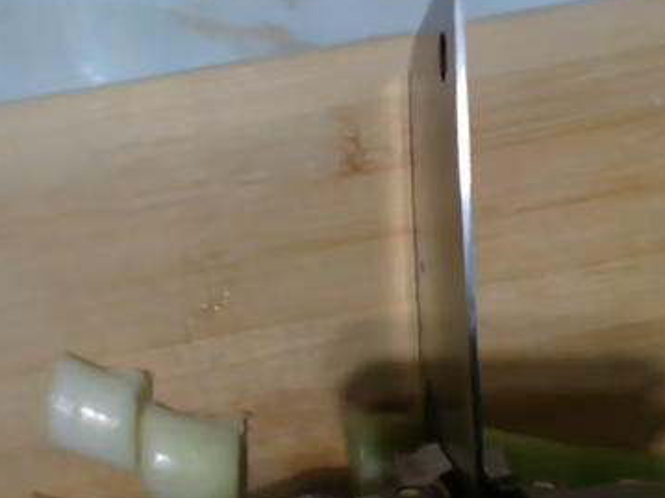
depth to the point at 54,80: 261 mm
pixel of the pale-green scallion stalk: 606,460
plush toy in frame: False
